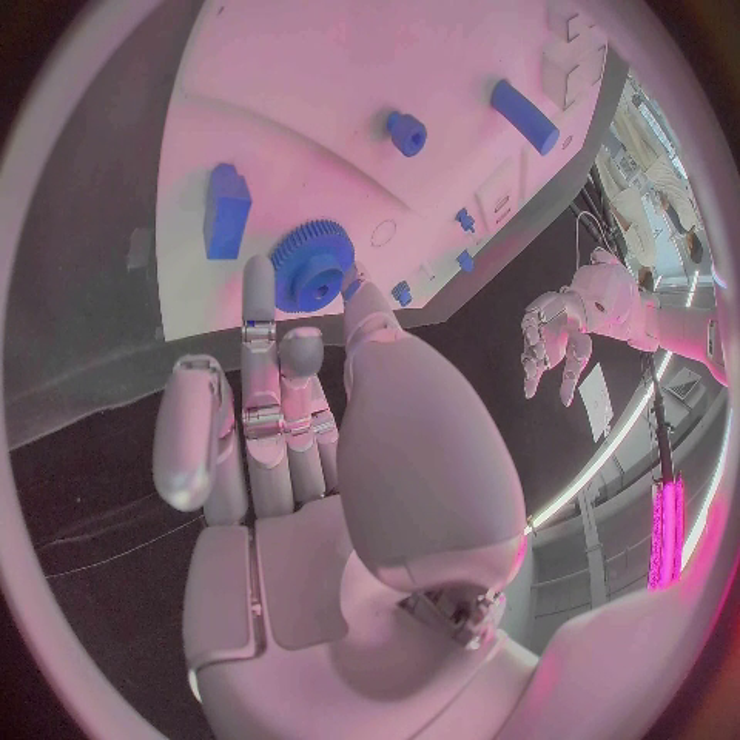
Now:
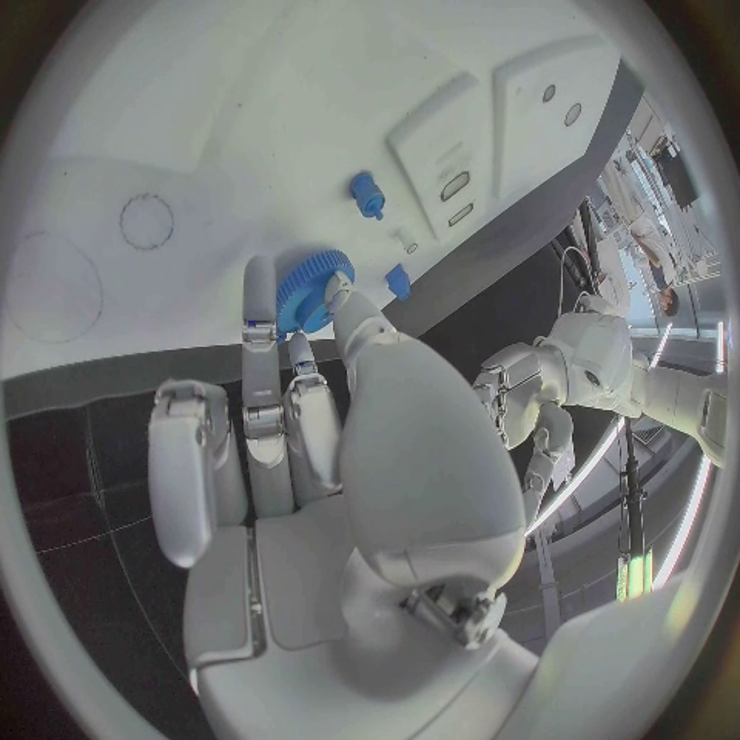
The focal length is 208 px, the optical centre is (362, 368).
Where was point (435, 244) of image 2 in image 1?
[487, 234]
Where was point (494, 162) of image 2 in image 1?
[521, 184]
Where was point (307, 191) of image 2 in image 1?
[441, 219]
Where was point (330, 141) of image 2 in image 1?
[456, 197]
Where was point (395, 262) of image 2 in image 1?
[463, 249]
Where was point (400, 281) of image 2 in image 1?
[467, 260]
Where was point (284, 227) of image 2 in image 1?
[427, 236]
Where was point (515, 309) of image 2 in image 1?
[543, 270]
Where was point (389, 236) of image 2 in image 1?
[464, 234]
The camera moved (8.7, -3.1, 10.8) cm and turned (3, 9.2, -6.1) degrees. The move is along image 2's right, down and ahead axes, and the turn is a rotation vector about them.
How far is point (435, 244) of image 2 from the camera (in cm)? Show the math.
In image 1: (487, 234)
Lens distortion: too large to triangulate
Depth ≈ 19.5 cm
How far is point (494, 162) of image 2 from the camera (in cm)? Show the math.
In image 1: (521, 184)
Lens distortion: too large to triangulate
Depth ≈ 10.7 cm
